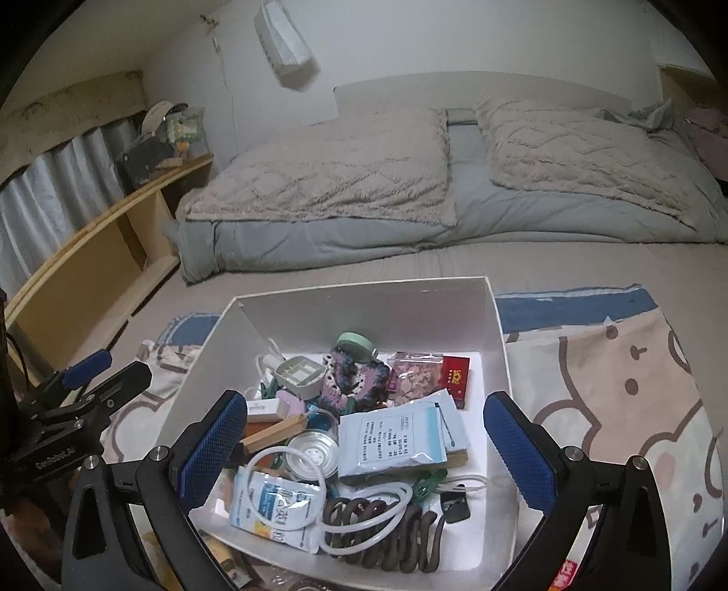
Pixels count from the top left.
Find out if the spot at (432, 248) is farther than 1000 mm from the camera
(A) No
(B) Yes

A

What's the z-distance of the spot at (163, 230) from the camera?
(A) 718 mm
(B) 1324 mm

A

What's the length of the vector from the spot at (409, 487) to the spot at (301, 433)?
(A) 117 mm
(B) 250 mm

A

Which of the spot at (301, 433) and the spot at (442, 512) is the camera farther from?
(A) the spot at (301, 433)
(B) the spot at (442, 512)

A

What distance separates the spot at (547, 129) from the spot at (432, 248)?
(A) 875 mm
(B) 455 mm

B

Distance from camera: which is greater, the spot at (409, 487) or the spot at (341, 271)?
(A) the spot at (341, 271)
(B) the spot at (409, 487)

A

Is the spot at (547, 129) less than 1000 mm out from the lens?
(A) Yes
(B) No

A

